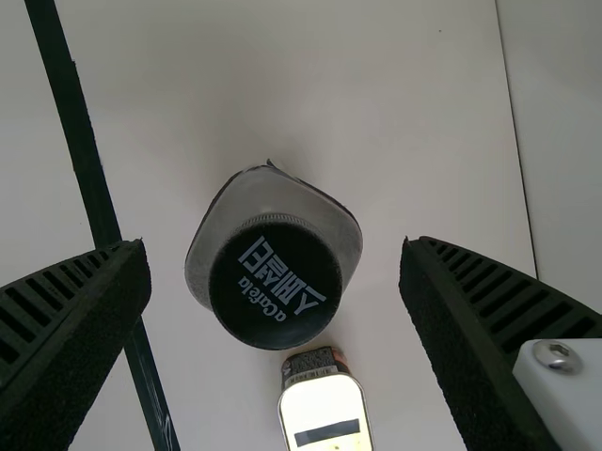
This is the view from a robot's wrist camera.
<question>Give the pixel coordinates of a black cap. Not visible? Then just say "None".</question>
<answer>column 276, row 285</answer>
